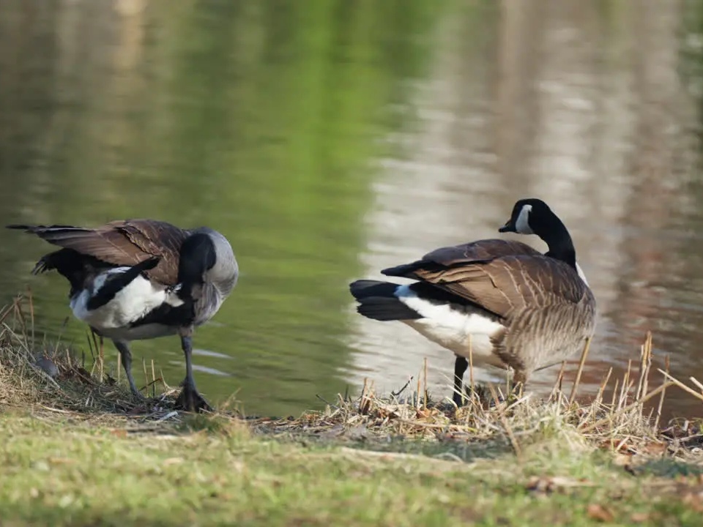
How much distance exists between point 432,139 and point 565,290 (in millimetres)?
30095

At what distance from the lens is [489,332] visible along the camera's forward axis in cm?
1618

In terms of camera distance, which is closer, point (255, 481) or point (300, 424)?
point (255, 481)

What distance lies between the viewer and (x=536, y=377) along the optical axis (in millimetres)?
23931

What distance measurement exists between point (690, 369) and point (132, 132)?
67.3 ft

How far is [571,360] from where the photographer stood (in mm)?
23951

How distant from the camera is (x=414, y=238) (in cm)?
3286

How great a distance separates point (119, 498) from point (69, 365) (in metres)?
6.73

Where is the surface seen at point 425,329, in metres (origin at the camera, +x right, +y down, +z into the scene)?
(0.44, 0.39, 16.02)

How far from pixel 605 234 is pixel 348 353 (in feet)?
41.5

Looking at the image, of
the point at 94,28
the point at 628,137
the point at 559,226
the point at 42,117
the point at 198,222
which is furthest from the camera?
the point at 94,28

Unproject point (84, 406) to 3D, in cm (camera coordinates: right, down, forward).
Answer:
(-156, 84, 1564)

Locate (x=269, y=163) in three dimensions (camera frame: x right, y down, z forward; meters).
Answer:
(-1.29, -1.56, 41.71)

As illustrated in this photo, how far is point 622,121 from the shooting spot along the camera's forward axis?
57.5 m

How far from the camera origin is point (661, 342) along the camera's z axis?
26.0m

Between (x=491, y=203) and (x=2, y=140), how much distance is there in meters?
7.56

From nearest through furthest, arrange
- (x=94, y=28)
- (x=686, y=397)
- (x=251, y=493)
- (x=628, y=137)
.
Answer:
(x=251, y=493) → (x=686, y=397) → (x=628, y=137) → (x=94, y=28)

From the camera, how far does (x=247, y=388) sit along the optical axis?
21.4 metres

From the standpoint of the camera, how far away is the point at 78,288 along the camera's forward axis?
54.6ft

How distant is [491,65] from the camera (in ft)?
239

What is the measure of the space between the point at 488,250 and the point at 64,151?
913 inches

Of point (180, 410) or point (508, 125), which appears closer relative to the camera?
point (180, 410)

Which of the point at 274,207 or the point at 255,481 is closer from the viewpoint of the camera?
the point at 255,481
